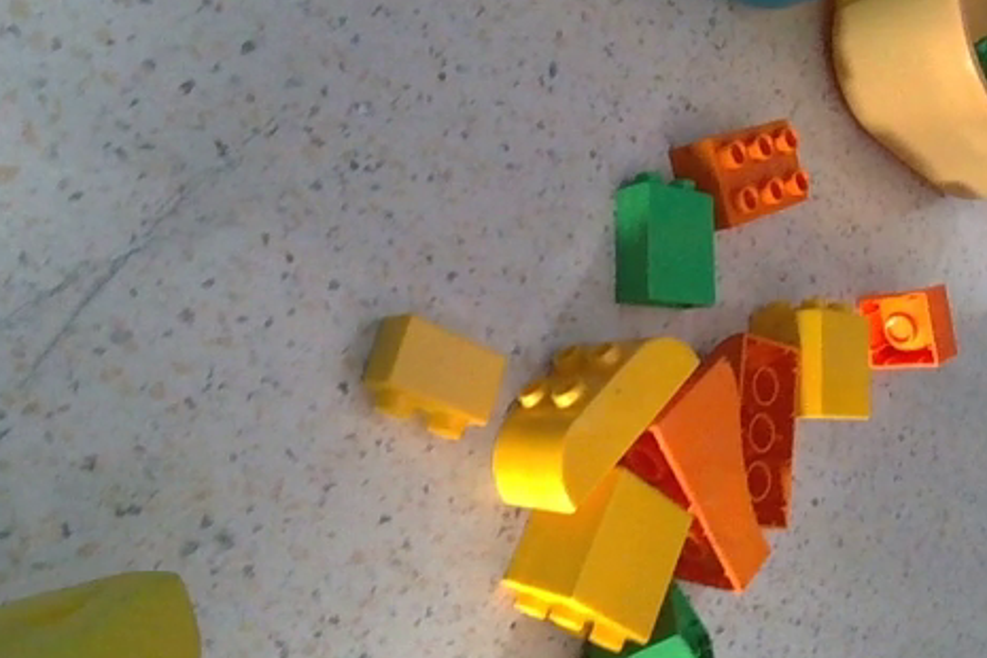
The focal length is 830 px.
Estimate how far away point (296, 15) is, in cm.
20.9
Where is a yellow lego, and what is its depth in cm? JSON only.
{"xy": [580, 417], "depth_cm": 21.8}
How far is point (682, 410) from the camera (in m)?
0.242
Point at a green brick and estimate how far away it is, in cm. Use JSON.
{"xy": [665, 219], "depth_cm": 26.7}
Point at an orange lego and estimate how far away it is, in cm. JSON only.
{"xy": [746, 168], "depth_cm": 28.9}
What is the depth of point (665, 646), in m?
0.234
